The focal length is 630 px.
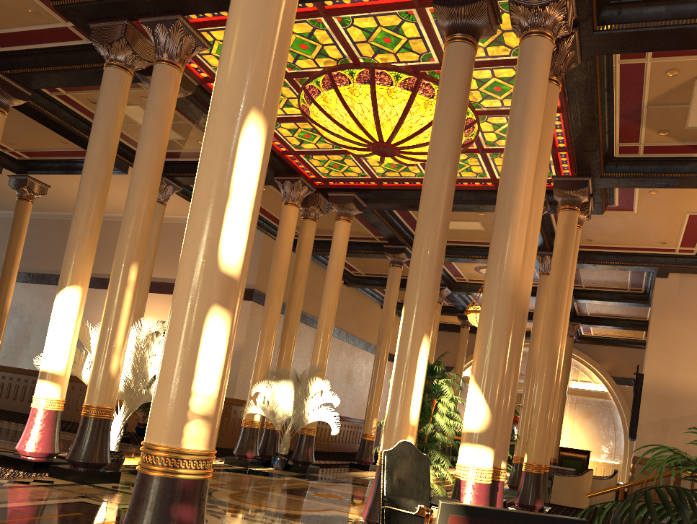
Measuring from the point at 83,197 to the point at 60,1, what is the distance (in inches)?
99.7

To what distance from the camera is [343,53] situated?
936 centimetres

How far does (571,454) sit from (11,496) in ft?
68.1

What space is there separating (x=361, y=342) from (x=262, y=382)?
1204 cm

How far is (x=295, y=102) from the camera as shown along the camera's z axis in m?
11.0

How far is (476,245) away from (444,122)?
995 cm

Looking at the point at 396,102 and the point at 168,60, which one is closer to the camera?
the point at 168,60

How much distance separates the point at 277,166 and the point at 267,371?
4.13m

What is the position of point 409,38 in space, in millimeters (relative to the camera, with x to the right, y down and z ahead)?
(785, -2859, 8738)

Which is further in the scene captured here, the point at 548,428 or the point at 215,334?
the point at 548,428

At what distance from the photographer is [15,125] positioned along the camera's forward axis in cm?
1436

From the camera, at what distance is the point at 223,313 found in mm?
3265

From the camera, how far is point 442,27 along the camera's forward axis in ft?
24.3

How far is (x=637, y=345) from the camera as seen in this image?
24692mm

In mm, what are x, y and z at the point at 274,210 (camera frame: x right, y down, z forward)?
(-1885, -1264, 16738)

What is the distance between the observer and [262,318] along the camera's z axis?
1281 cm

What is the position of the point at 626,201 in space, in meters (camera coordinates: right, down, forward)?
(5.44, -1.20, 12.24)

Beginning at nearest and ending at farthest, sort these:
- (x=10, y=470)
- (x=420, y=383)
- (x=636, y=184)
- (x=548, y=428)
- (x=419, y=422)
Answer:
(x=420, y=383) → (x=419, y=422) → (x=10, y=470) → (x=548, y=428) → (x=636, y=184)

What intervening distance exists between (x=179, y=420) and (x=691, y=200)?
11431 mm

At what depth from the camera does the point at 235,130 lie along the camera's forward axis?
346cm

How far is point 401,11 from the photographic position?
8.26 meters

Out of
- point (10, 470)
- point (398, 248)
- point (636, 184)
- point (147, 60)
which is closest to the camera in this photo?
point (10, 470)

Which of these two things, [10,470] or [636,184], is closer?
[10,470]
